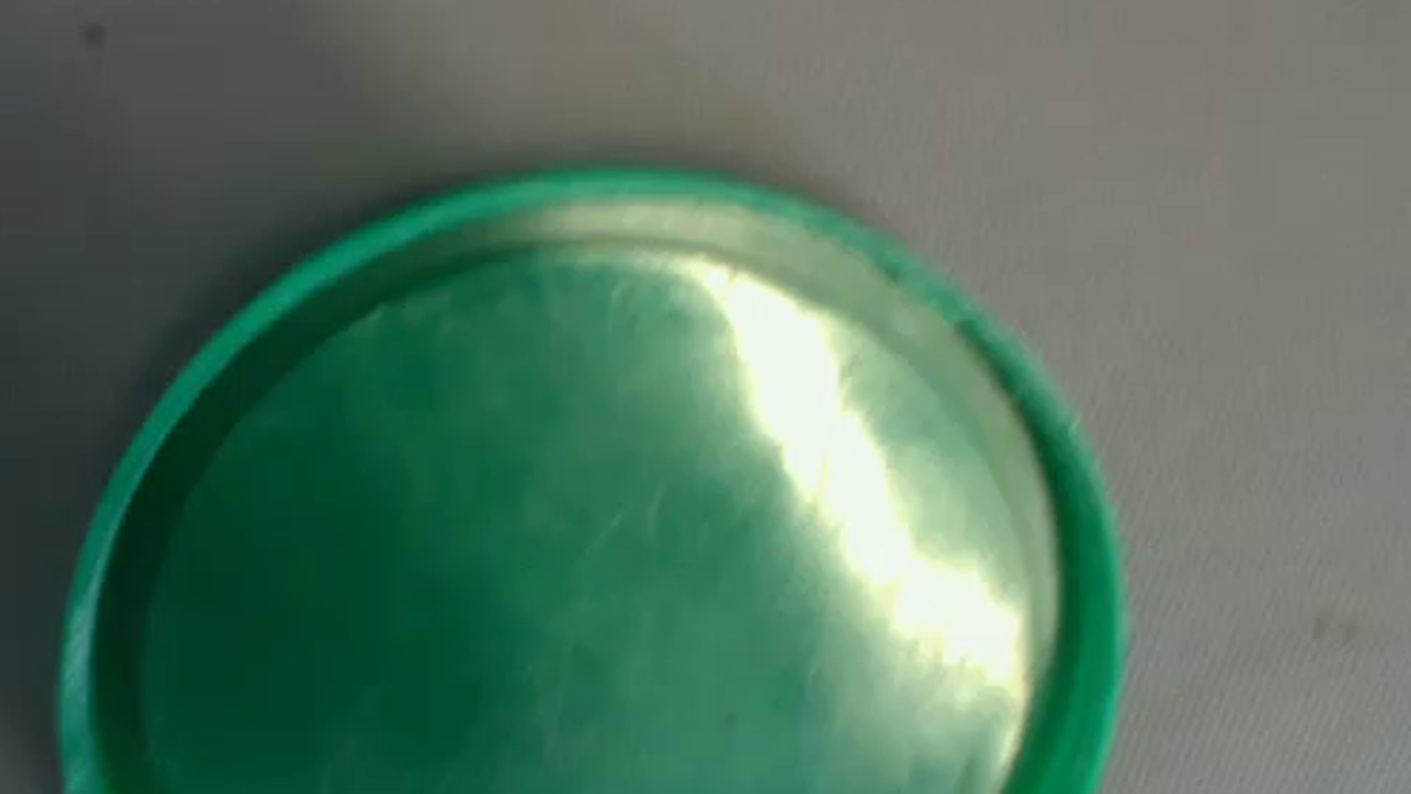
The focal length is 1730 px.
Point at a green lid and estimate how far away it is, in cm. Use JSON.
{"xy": [581, 592], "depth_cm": 14.6}
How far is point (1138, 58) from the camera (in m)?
0.139
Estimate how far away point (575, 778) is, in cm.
15.3
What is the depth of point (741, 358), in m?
0.139
